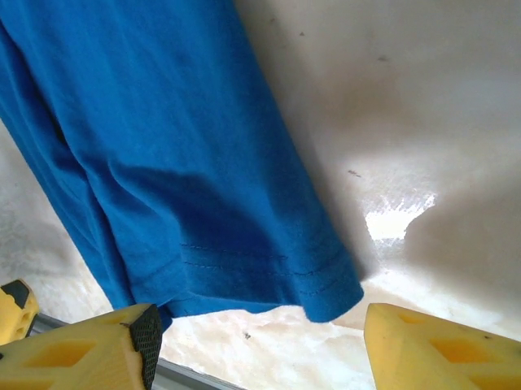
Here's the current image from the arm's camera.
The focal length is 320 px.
In the left-right direction, the blue cloth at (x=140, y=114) is displaced from the claw by 2.1 inches left.
